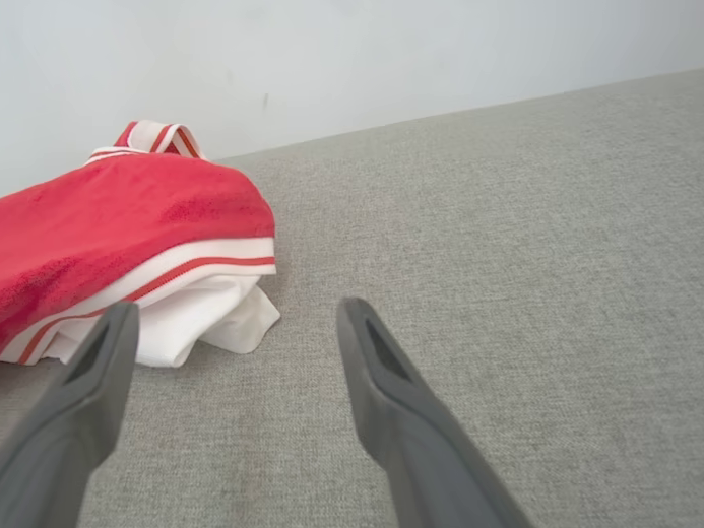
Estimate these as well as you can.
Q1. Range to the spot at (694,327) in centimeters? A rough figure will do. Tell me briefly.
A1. It's 20 centimeters away.

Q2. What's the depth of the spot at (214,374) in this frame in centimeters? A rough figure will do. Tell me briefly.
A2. 20 centimeters, roughly.

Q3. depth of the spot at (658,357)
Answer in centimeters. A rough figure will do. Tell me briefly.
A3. 19 centimeters or so.

